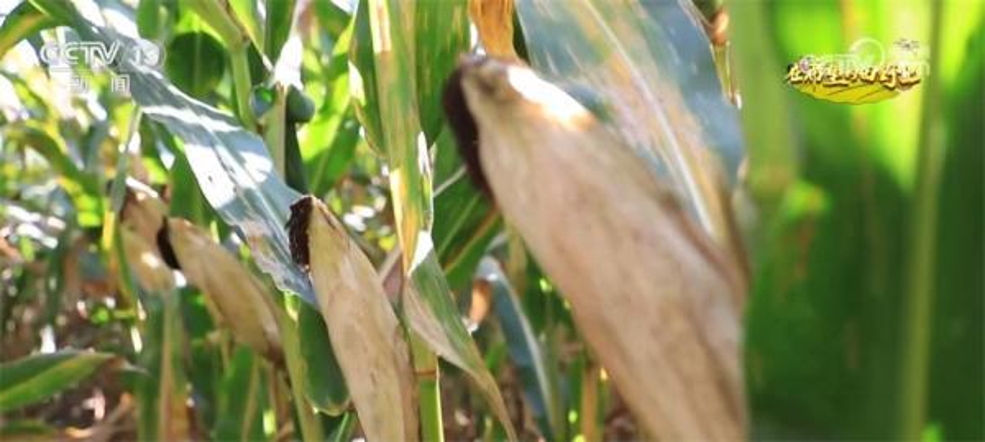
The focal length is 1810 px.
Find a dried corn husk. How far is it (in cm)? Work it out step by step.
Pixel: (224, 285)
Opposite edges: (168, 219), (281, 360)
Apparent size = √((281 - 168)² + (360 - 219)²) = 181 px
Actual size ≈ 20.0 cm
Distance from the camera = focal length × actual size / apparent size = 1810 × 20.0 / 181 = 200.0 cm
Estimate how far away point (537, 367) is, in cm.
230.8
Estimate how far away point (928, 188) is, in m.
1.14
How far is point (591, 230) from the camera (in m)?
1.16
